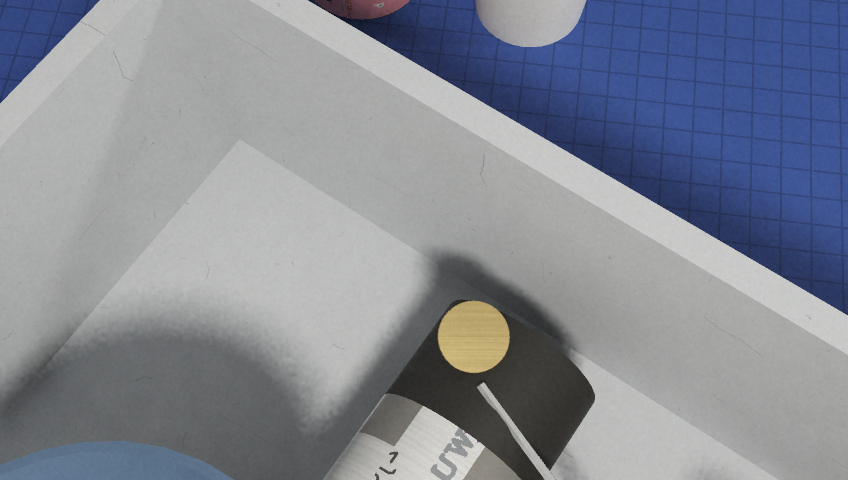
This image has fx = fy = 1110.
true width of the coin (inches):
0.9
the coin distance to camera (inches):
13.9
